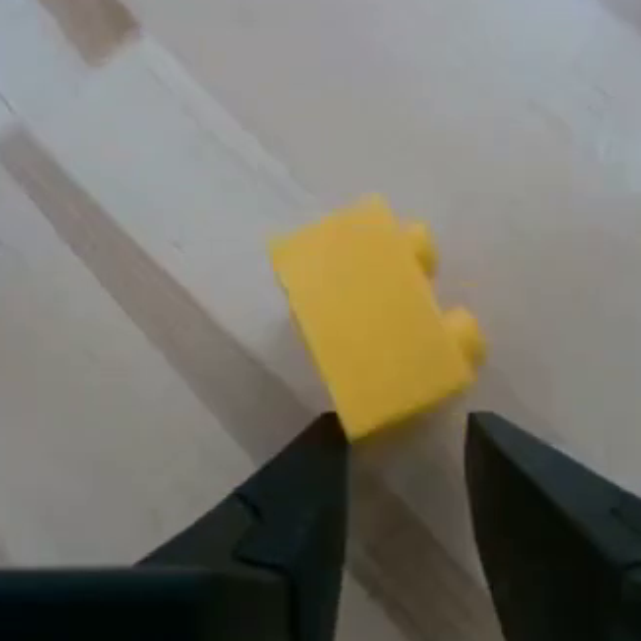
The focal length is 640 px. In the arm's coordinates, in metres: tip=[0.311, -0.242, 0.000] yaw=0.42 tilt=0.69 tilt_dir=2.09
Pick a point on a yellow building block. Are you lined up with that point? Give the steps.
Yellow building block: pixel (372, 341)
Spot straight below the gripper: (414, 443)
Gap right in the image ≈ -0.005 m
Gap up in the image ≈ 0.010 m
Image right, in the arm's axes = (cos(yaw), sin(yaw)) = (cos(0.42), sin(0.42)) = (0.913, 0.408)
Image up, in the arm's axes = (-sin(yaw), cos(yaw)) = (-0.408, 0.913)
Move = gap right × image right + gap up × image up = -0.005 × (0.913, 0.408) + 0.010 × (-0.408, 0.913) = (-0.009, 0.007) m
New position = tip + move = (0.311, -0.242) + (-0.009, 0.007) = (0.302, -0.235) m
Distance to move = √((-0.009)² + 0.007²) = 0.011 m
Lined up (within 0.02 m)? 0.011 < 0.02, so yes
